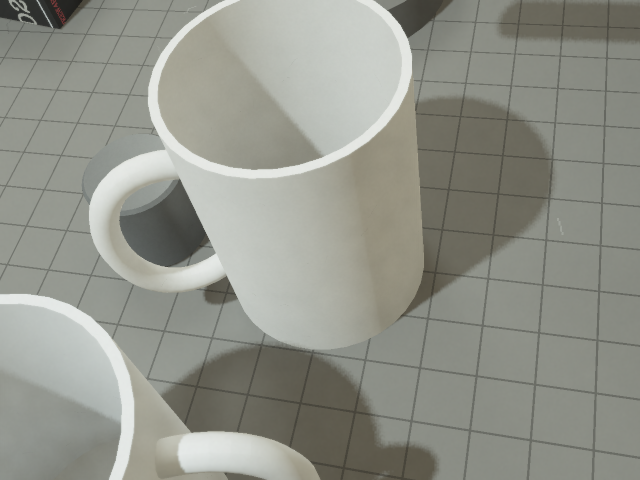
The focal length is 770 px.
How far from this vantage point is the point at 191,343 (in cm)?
31.7

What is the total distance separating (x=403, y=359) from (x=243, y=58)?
0.129 m

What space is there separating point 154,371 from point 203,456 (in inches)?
5.04

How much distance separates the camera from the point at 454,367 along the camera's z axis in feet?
0.966

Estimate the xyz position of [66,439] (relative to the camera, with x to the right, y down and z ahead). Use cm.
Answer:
(-9.2, 7.3, 28.0)

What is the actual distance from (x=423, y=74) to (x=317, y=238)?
17.0 cm

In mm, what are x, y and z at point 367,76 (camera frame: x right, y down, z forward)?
(17, -59, 276)

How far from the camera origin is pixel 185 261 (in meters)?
0.340

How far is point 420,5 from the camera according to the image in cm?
38.6

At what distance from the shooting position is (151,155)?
24.5cm

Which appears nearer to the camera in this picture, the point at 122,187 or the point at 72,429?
the point at 122,187

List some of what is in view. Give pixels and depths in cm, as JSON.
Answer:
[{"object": "mug", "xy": [276, 110], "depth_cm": 30.2}]

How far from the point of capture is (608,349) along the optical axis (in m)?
0.290

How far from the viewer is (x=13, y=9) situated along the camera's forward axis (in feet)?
1.447

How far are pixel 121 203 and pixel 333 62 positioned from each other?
93mm

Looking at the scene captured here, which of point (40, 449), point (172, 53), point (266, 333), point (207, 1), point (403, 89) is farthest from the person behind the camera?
point (207, 1)

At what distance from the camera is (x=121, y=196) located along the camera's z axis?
0.246m

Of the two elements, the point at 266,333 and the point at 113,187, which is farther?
the point at 266,333
